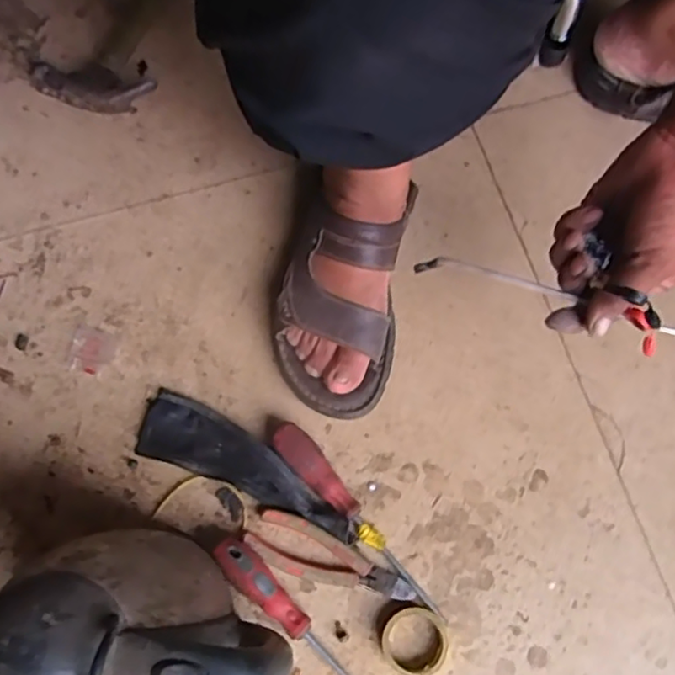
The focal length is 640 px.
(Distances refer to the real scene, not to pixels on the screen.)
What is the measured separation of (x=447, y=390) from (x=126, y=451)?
309mm

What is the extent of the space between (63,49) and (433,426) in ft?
1.959

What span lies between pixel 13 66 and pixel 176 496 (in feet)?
1.746

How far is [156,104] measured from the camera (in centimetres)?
71.4

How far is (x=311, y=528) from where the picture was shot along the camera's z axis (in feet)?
1.829

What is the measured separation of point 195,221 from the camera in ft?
2.218

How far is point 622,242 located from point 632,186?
3.7 centimetres

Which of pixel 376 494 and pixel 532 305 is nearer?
pixel 376 494

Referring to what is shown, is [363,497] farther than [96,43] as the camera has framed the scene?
No

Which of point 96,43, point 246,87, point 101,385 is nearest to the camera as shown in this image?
point 246,87

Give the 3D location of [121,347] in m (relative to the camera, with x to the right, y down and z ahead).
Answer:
(-0.211, 0.010, 0.621)

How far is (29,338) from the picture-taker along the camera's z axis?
62.8 cm

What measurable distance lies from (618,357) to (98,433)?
0.507 metres

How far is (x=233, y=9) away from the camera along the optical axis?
0.226 metres

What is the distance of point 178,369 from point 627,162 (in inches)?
16.57

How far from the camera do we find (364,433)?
599 millimetres

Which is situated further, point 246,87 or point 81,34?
point 81,34

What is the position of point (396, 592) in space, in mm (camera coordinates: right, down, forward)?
(52, 222, 545)

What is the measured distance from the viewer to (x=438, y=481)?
58.4 centimetres

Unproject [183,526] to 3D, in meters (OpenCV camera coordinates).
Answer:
(-0.140, 0.172, 0.570)

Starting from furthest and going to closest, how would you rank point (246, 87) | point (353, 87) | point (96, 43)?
point (96, 43) > point (246, 87) > point (353, 87)

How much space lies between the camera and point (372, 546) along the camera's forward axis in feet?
1.832

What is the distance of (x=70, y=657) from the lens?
1.097 ft
